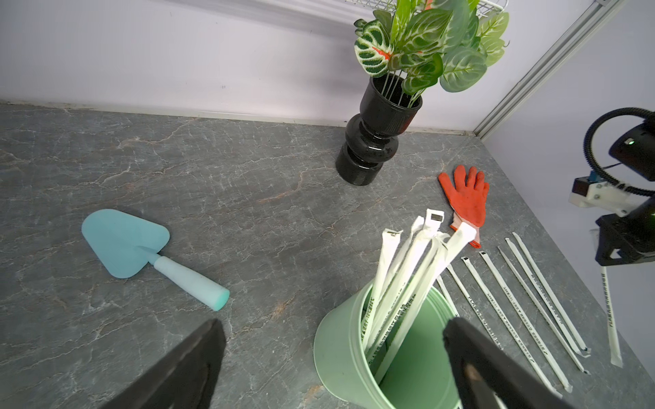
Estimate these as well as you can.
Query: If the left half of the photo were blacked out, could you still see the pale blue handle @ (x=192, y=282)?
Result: no
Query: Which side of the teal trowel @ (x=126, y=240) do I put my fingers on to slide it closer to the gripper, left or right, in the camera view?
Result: left
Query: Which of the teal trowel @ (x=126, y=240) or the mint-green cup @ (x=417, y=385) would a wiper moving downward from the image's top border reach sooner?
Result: the teal trowel
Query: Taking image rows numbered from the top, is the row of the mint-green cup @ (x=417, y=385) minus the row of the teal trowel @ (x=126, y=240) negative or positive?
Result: positive
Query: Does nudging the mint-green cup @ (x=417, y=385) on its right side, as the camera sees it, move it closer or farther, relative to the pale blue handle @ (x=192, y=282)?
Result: closer
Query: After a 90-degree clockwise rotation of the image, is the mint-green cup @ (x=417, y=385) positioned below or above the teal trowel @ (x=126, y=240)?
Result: below
